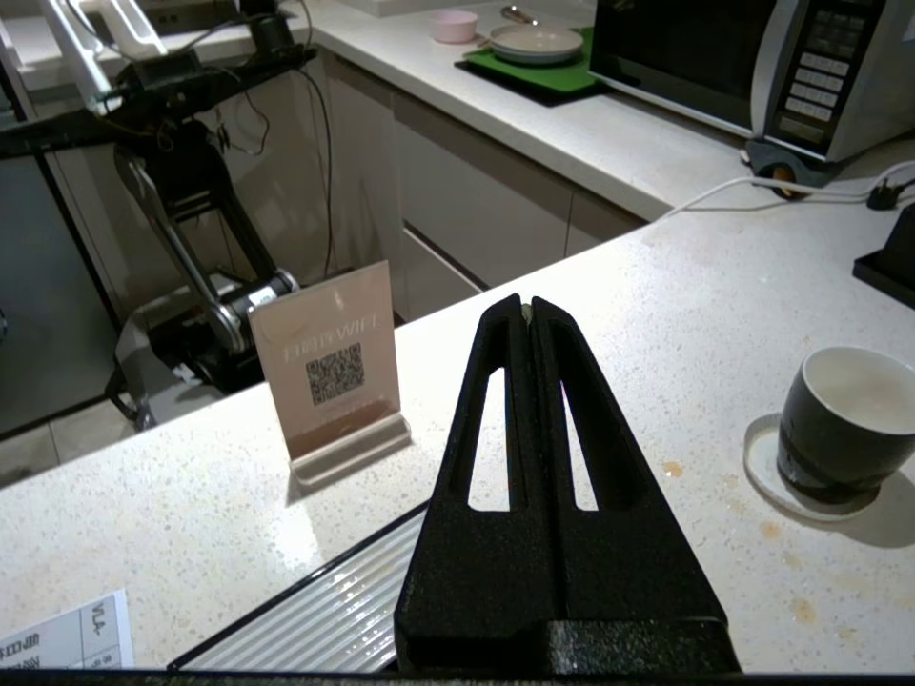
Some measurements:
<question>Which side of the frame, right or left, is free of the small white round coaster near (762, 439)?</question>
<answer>left</answer>
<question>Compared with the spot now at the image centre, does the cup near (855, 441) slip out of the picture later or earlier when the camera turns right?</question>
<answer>later</answer>
